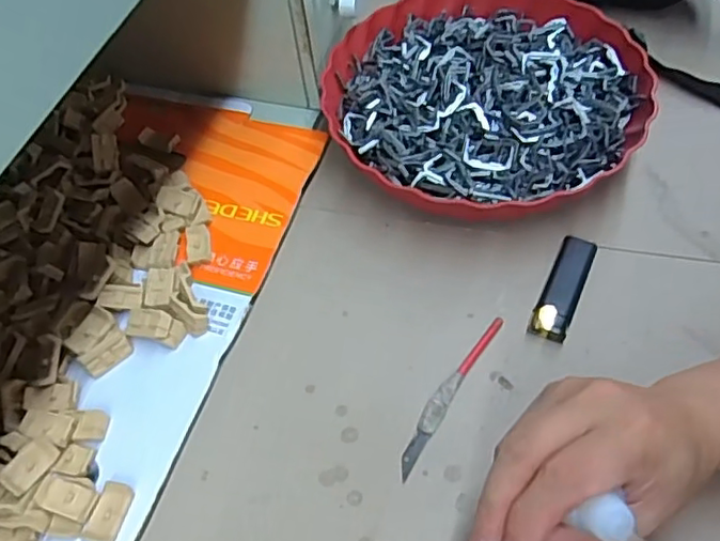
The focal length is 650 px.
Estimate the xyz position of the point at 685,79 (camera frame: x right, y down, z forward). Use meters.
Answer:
(0.278, -0.163, 0.557)

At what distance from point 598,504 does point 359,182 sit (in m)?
0.318

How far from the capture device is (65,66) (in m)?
0.252

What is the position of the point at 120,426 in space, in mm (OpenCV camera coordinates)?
(-146, 95, 397)

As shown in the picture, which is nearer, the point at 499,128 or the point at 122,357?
the point at 122,357

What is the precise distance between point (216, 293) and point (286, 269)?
0.172 feet

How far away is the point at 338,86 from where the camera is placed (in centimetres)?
53.9

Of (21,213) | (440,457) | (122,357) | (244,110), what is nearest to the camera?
(440,457)

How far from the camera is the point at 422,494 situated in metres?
0.373

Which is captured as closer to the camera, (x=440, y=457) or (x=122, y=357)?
(x=440, y=457)

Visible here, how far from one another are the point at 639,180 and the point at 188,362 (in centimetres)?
35.8

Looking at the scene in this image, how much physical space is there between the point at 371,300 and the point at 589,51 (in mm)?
282

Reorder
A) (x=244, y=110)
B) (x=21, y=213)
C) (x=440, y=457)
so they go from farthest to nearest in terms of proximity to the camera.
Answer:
(x=244, y=110)
(x=21, y=213)
(x=440, y=457)

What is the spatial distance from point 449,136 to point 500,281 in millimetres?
124

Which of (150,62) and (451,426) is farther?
(150,62)

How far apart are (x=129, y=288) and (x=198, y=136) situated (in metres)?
0.156

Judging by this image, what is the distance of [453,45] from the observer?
1.812ft

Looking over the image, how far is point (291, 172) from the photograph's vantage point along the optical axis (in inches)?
19.89

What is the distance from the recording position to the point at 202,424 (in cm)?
40.7

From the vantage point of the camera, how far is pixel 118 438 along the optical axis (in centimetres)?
39.2

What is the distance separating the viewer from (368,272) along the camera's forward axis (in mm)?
473

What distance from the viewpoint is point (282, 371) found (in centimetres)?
42.6

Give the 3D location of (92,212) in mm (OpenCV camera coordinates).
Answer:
(-199, -43, 483)
